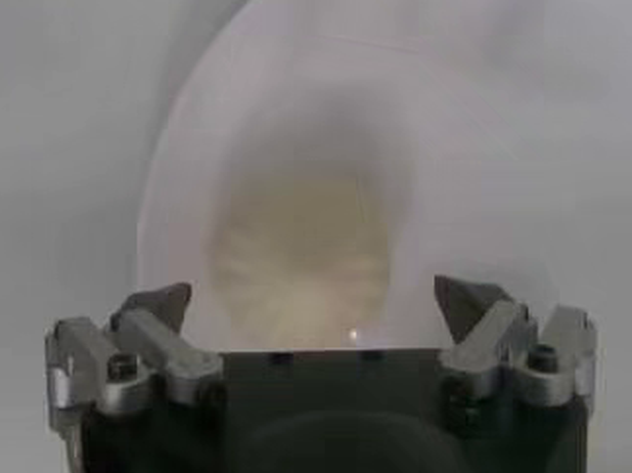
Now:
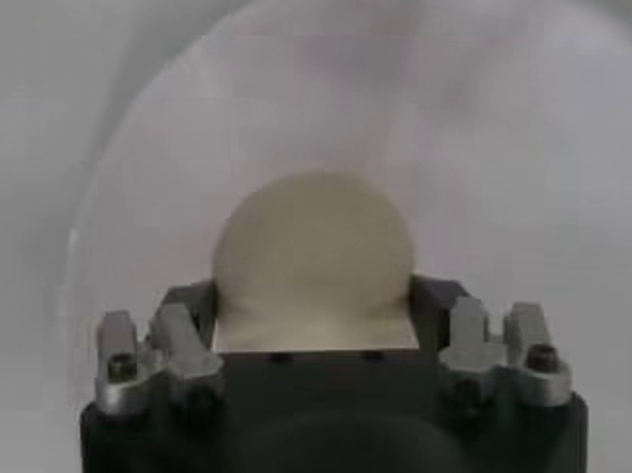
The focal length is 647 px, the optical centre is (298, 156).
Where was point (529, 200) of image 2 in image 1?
[573, 140]
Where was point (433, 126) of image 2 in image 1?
[473, 74]
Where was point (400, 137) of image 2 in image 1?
[442, 87]
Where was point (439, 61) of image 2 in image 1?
[475, 10]
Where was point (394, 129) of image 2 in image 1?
[436, 80]
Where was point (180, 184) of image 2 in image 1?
[234, 147]
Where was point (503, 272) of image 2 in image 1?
[552, 212]
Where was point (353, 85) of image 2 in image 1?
[393, 39]
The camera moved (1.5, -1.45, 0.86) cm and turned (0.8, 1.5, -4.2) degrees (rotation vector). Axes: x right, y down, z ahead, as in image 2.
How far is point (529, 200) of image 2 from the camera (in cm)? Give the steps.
Same point in image 1: (573, 140)
Lens distortion: small
With the camera's turn undone = (573, 140) rotated by (-0.8, -1.5, 4.2) degrees = (553, 169)
Shift in y = 169 − 200 = -31 px
Pixels from centre = 169 − 156 = 13 px
Depth = (focal length × move down − pixels from centre × move ahead) / shift = (647 × (-1.45) − 13 × 0.86) / (-31) = (-938.15 − 11.18) / (-31) = -949.33 / (-31) = 30.6 cm
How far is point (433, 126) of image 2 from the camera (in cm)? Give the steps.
Same point in image 1: (473, 74)
Lens distortion: small
With the camera's turn undone = (473, 74) rotated by (-0.8, -1.5, 4.2) degrees = (460, 96)
Shift in y = 96 − 126 = -30 px
Pixels from centre = 96 − 156 = -60 px
Depth = (focal length × move down − pixels from centre × move ahead) / shift = (647 × (-1.45) − (-60) × 0.86) / (-30) = (-938.15 − (-51.6)) / (-30) = -886.55 / (-30) = 29.6 cm
